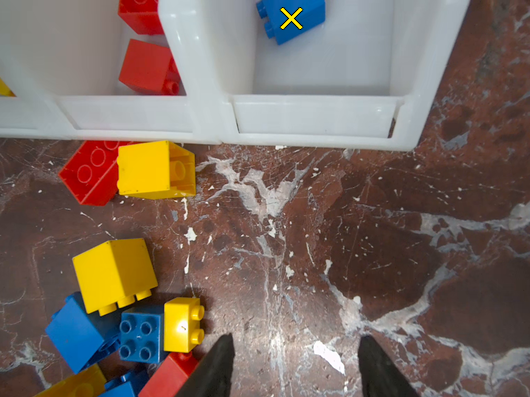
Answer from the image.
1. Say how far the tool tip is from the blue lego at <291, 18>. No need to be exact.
19 cm
